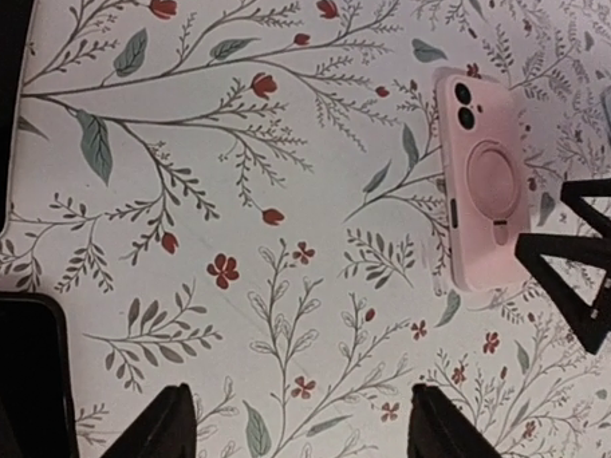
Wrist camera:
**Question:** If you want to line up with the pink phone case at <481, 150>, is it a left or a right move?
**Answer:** right

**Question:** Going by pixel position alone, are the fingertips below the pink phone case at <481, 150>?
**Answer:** yes

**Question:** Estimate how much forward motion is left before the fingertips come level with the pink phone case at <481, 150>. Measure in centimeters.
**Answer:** 21.5

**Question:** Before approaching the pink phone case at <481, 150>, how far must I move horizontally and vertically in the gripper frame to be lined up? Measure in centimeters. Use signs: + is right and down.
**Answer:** [12.4, 2.4]

